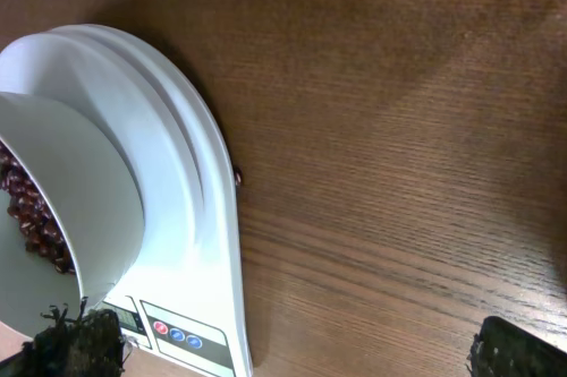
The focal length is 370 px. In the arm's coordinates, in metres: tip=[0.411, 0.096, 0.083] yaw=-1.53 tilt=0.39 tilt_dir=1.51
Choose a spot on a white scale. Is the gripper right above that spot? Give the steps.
White scale: pixel (210, 255)
Where the gripper would land: (377, 204)
Gap right in the image ≈ -0.081 m
Gap up in the image ≈ -0.034 m
Image right, in the arm's axes = (cos(yaw), sin(yaw)) = (cos(-1.53), sin(-1.53)) = (0.041, -0.999)
Image up, in the arm's axes = (-sin(yaw), cos(yaw)) = (0.999, 0.041)
Move = gap right * image right + gap up * image up = -0.081 * (0.041, -0.999) + (-0.034) * (0.999, 0.041) = (-0.037, 0.080) m
Goal = tip + move = (0.411, 0.096) + (-0.037, 0.080) = (0.374, 0.176) m
Distance to move = sqrt((-0.037)^2 + 0.080^2) = 0.088 m
Lined up (within 0.02 m)? 0.088 >= 0.02, so no
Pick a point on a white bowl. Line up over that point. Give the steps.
White bowl: pixel (45, 188)
Where the gripper would land: (377, 204)
Gap right in the image ≈ -0.099 m
Gap up in the image ≈ 0.023 m
Image right, in the arm's axes = (cos(yaw), sin(yaw)) = (cos(-1.53), sin(-1.53)) = (0.041, -0.999)
Image up, in the arm's axes = (-sin(yaw), cos(yaw)) = (0.999, 0.041)
Move = gap right * image right + gap up * image up = -0.099 * (0.041, -0.999) + 0.023 * (0.999, 0.041) = (0.019, 0.100) m
Goal = tip + move = (0.411, 0.096) + (0.019, 0.100) = (0.430, 0.196) m
Distance to move = sqrt(0.019^2 + 0.100^2) = 0.102 m
Lined up already (within 0.02 m)? 0.102 >= 0.02, so no
